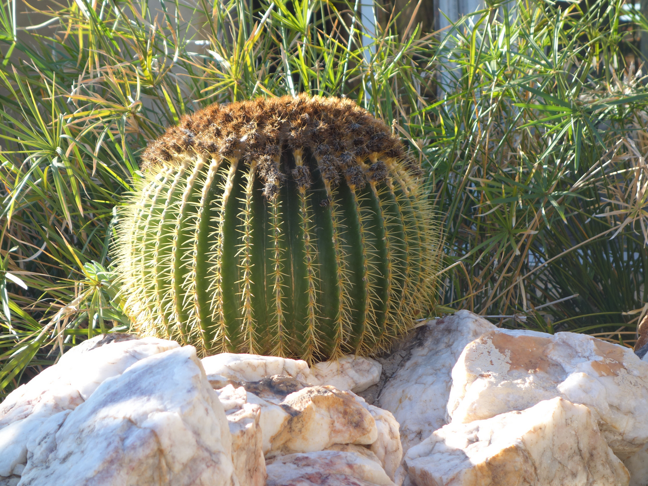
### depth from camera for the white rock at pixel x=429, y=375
The camera's distance to the white rock at pixel x=429, y=375 comes out to 1.33 meters.

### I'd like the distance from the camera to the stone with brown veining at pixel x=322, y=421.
The stone with brown veining at pixel x=322, y=421 is at a depth of 1.10 meters.

